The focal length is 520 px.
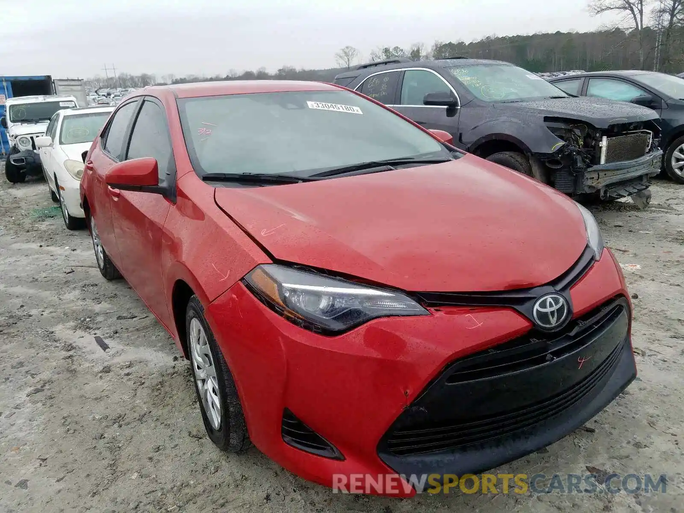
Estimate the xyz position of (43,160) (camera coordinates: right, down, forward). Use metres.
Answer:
(-4.61, -1.48, 8.11)

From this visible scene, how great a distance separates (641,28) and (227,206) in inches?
1651

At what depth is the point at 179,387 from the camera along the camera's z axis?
2842 millimetres

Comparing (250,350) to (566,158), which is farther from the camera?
(566,158)

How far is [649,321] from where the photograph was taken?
324cm

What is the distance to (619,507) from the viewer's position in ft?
6.15

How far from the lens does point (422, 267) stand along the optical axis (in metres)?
1.72

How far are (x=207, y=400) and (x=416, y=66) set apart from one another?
5434 millimetres

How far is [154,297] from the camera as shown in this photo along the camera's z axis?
2832mm

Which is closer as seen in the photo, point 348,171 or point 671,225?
point 348,171

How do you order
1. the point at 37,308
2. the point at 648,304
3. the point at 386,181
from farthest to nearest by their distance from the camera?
the point at 37,308 → the point at 648,304 → the point at 386,181

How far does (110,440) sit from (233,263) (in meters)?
1.20

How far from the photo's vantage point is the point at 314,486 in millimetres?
2074

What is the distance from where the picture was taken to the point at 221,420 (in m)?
2.12

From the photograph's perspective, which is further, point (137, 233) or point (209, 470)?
point (137, 233)

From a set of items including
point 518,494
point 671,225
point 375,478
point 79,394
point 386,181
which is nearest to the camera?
point 375,478

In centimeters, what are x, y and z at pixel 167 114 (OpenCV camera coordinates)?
(-93, -76, 281)

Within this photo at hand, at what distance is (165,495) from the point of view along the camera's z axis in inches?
82.0

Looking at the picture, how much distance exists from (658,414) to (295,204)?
1.87 meters

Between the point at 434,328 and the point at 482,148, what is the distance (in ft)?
14.8

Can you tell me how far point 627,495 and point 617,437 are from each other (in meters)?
0.34

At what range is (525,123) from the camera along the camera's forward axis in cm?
513

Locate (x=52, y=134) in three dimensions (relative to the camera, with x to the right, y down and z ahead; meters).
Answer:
(-4.42, -1.85, 8.00)
